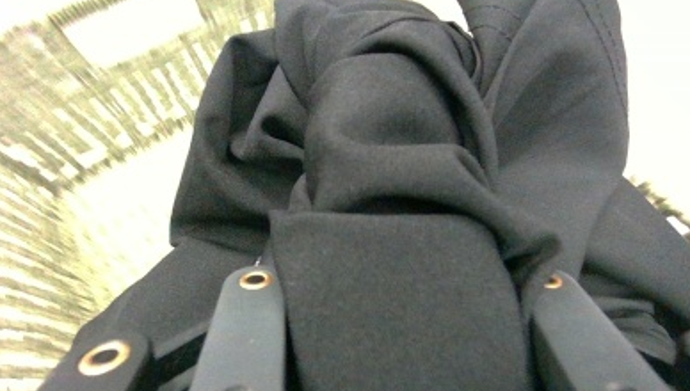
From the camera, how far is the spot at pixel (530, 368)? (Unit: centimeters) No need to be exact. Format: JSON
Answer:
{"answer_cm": 6}
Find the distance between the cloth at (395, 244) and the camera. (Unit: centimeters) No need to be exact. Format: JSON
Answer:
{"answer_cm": 7}
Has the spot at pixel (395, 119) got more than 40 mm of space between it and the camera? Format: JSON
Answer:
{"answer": true}
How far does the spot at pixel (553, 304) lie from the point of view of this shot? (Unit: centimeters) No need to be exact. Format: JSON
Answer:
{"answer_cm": 7}
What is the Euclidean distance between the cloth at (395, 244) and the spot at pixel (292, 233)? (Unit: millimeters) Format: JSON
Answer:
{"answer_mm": 21}
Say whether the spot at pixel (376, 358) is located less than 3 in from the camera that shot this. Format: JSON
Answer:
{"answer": true}
